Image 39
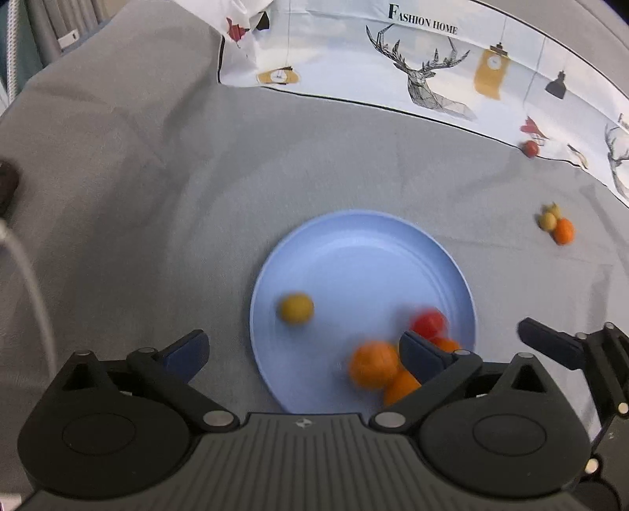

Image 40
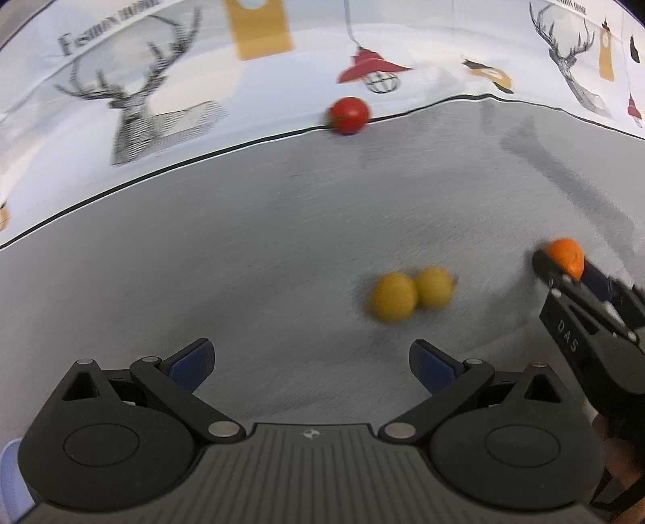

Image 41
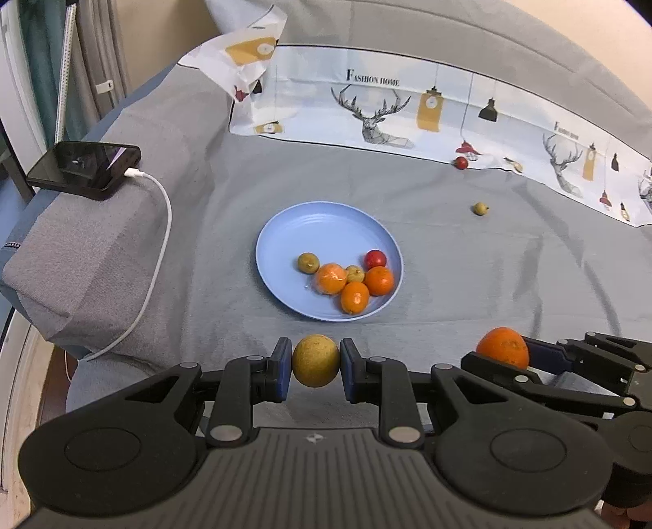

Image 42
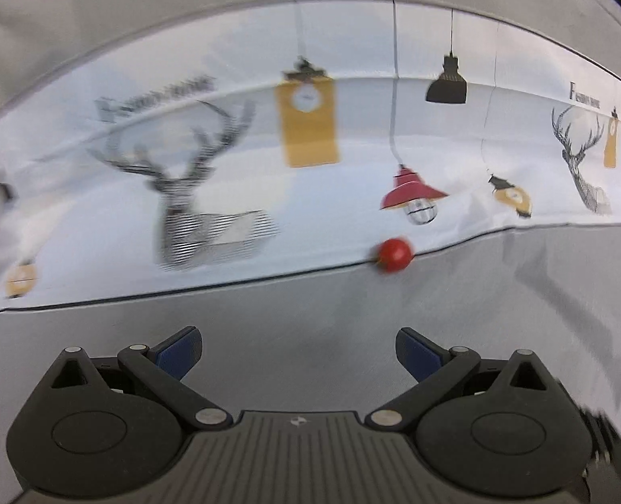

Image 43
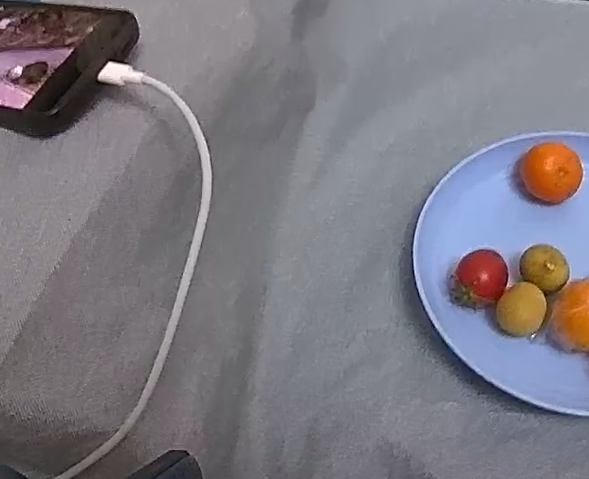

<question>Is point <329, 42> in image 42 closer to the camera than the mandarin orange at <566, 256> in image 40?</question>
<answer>no</answer>
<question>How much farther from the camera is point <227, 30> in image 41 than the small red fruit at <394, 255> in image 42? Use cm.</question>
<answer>22.7 cm</answer>
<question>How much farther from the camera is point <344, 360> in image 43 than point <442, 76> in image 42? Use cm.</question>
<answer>9.2 cm</answer>
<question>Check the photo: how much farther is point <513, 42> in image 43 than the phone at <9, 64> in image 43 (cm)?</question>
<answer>about 20.4 cm</answer>
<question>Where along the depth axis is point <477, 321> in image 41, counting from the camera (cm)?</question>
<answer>about 38.1 cm</answer>
